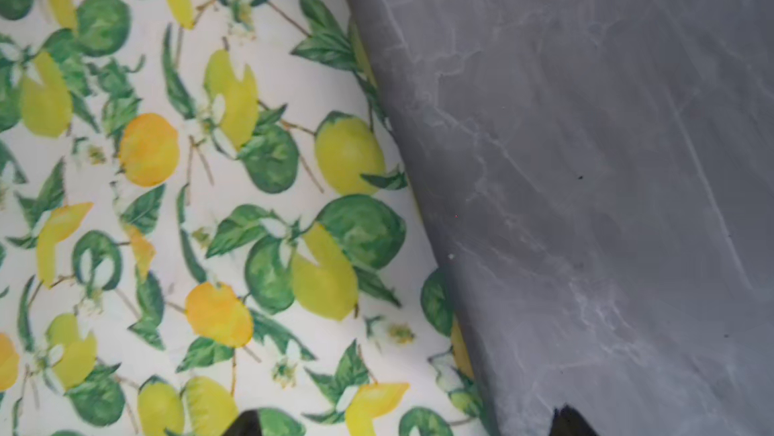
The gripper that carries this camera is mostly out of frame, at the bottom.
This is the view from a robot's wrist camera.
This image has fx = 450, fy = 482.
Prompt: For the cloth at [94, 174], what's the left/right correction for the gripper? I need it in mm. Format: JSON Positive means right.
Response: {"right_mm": -108}

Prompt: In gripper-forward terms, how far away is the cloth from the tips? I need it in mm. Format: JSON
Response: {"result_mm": 74}

